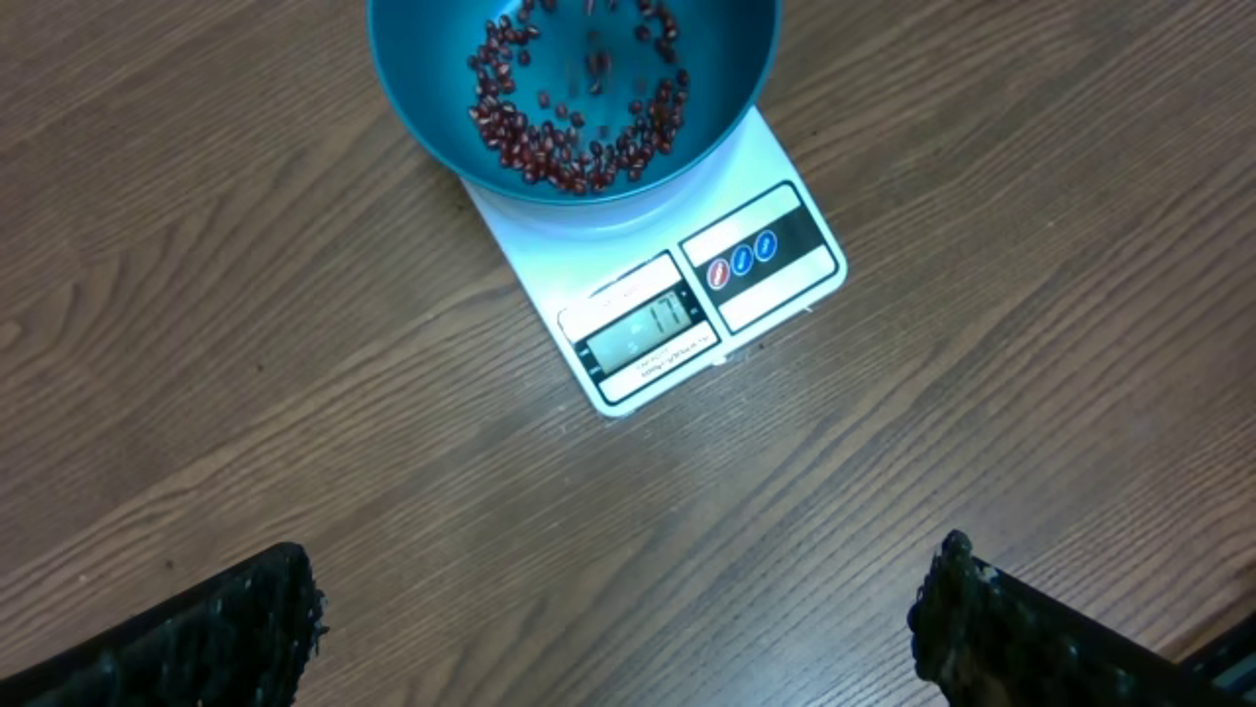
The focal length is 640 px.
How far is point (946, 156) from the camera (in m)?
0.354
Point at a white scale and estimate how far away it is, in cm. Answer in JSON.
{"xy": [670, 271], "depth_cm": 33.1}
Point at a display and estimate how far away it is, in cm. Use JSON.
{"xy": [660, 321], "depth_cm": 33.2}
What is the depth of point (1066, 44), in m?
0.358
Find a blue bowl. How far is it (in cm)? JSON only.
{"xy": [424, 30], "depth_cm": 29.2}
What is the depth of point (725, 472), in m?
0.342
